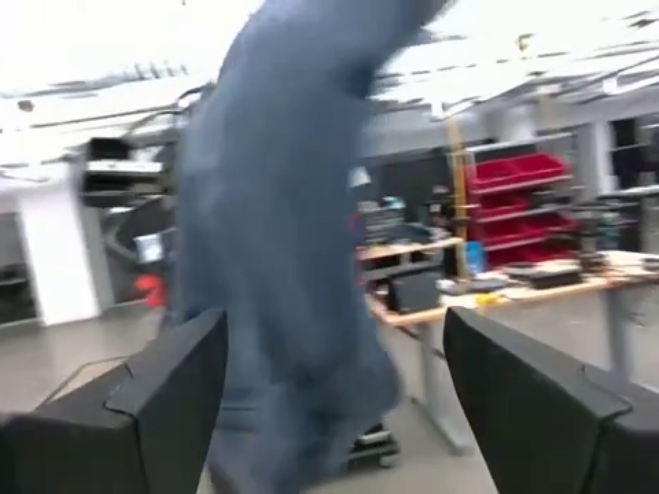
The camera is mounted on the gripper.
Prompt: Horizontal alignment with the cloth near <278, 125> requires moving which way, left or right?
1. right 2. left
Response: 2.

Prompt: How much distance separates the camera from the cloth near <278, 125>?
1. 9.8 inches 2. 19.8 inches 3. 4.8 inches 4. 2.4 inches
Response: 3.

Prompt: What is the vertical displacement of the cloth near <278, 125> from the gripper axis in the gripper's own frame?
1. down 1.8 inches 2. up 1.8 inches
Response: 2.

